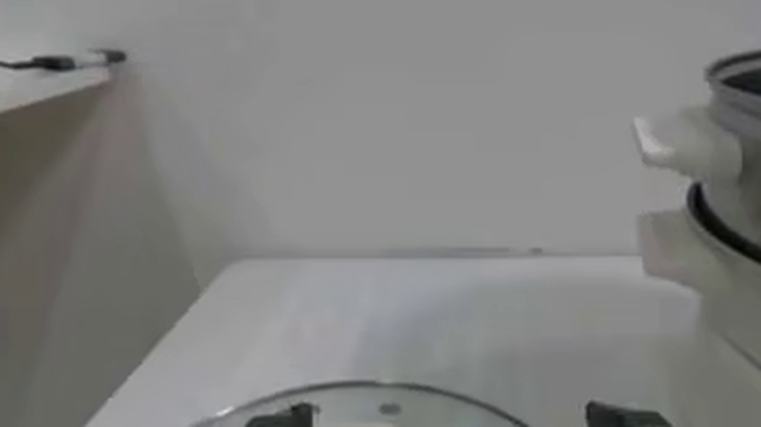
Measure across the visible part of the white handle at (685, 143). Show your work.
Actual size ~ 4.6 cm
Endpoints: (639, 143), (739, 143)
Size in pixels = 739 - 639 = 100 px
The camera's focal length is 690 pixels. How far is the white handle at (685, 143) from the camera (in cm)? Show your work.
Depth = focal length * actual size / size in pixels = 690 * 4.6 / 100 = 31.7 cm
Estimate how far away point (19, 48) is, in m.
0.690
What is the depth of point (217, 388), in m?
0.511
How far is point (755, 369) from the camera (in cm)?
33.1
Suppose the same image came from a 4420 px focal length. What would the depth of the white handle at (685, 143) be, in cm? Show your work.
Depth = focal length * actual size / size in pixels = 4420 * 4.6 / 100 = 203.3 cm
